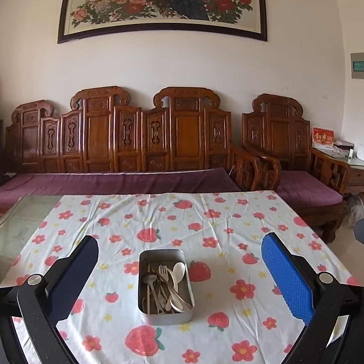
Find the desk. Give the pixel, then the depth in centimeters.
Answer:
(15, 228), 62.0 centimeters

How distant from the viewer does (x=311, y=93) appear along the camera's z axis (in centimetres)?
153.1

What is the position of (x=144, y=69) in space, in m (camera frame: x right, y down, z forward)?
(-0.297, -0.881, 1.412)

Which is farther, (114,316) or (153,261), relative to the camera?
(153,261)

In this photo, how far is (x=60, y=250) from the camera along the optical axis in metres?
0.562

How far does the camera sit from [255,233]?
2.267 feet

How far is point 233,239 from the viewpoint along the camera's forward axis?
0.665 meters

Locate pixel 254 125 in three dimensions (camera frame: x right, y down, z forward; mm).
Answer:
(599, -465, 1567)

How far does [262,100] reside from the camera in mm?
1516

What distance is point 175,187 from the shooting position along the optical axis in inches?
51.01

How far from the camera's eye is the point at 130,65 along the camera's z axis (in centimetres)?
138.6

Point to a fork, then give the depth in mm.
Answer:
(162, 271), 508 mm

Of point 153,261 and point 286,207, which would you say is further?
point 286,207

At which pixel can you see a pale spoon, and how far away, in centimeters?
[179, 270], 51.6 centimeters

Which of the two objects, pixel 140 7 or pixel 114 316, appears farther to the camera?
pixel 140 7

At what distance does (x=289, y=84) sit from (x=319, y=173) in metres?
0.835

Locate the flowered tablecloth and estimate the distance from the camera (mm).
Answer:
[214, 218], 785 mm

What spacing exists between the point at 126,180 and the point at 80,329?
111.4 cm

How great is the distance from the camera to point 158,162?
1.563 metres

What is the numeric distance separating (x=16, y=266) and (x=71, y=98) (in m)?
1.410

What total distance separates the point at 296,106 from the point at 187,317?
1.824 m
